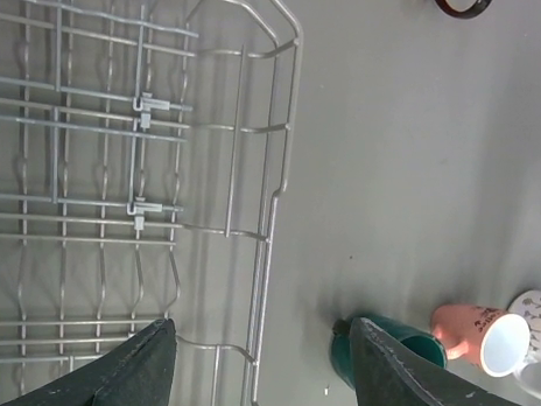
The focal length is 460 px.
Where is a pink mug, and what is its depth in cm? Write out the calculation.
Location: (490, 337)
Endpoints: (470, 361), (488, 308)
Span in the image = sqrt((488 - 470)^2 + (361 - 308)^2) = 56 px
True span: about 6.0 cm
Distance = focal length * true span / span in the image = 460 * 6.0 / 56 = 49.3 cm
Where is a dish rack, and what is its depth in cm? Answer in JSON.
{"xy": [85, 148], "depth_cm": 36.3}
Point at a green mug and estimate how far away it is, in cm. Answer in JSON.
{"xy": [412, 334], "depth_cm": 43.5}
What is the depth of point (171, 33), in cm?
37.2
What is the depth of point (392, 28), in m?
0.450
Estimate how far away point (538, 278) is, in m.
0.603
